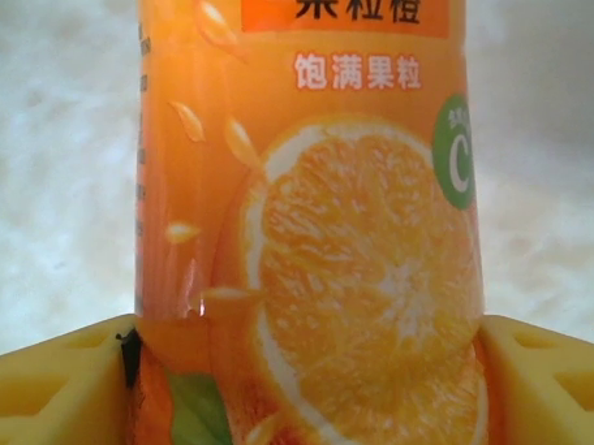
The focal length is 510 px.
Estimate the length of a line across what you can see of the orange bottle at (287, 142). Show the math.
True span ~ 4.3 cm
Opposite edges: (140, 144), (470, 140)
Apparent span = sqrt((470 - 140)**2 + (144 - 140)**2) = 330 px
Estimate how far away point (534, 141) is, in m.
0.191
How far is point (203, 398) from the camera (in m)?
0.060
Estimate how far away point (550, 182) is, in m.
0.187
